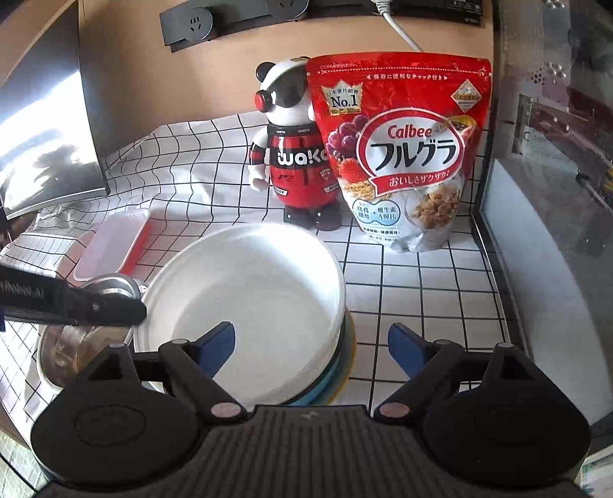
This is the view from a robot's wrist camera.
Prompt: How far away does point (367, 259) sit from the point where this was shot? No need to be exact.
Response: 0.37 m

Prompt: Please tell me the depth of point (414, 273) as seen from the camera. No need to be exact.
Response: 0.34 m

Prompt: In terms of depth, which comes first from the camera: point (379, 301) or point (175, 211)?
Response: point (379, 301)

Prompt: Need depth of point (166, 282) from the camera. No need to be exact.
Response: 0.20 m

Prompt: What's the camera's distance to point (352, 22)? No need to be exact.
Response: 0.30 m

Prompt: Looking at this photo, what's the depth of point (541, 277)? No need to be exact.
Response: 0.19 m

